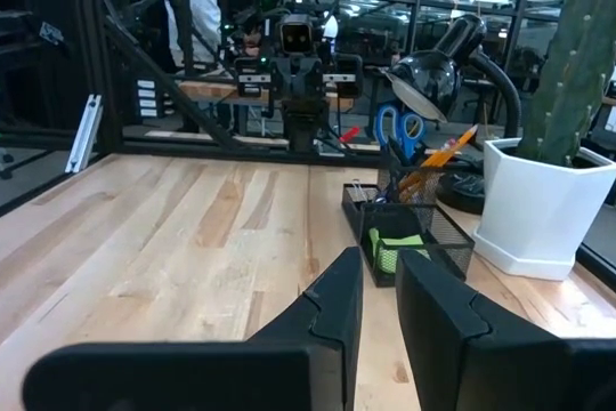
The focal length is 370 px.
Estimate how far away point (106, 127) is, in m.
0.67
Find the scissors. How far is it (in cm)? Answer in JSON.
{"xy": [410, 129], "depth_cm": 55.6}
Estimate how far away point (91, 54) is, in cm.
62.2
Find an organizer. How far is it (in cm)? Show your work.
Pixel: (414, 226)
Endpoints: (355, 235), (467, 235)
Apparent size = 467 - 355 = 112 px
True size ~ 13.4 cm
Distance from the camera = focal length * true size / apparent size = 370 * 13.4 / 112 = 44.3 cm
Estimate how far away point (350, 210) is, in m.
0.52
